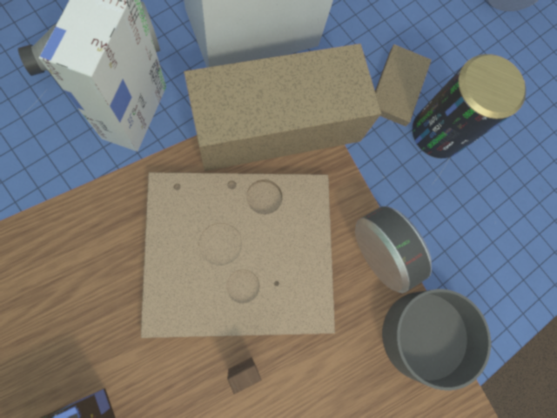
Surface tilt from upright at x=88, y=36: 90 degrees
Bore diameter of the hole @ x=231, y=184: 0.01 m
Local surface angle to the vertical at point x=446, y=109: 0 degrees
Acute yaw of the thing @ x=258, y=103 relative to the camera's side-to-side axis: 13 degrees
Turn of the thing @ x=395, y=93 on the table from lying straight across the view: 68 degrees
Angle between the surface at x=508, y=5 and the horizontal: 90 degrees
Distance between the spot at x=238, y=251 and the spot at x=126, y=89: 0.19 m
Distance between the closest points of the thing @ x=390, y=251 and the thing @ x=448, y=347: 0.01 m
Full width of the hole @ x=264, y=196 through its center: 0.04 m
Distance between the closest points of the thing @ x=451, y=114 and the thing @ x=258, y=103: 0.06 m
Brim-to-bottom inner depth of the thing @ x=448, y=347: 0.04 m
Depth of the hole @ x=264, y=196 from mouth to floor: 0.01 m
